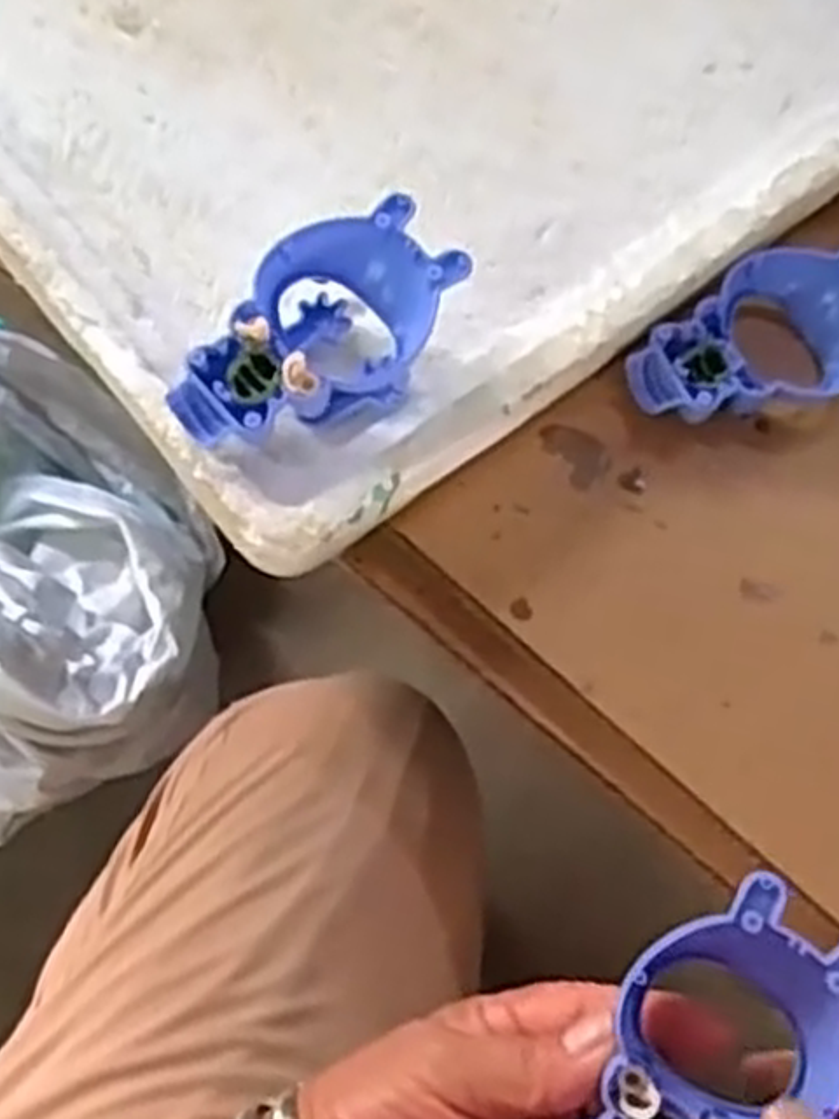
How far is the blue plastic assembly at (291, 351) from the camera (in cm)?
42.6
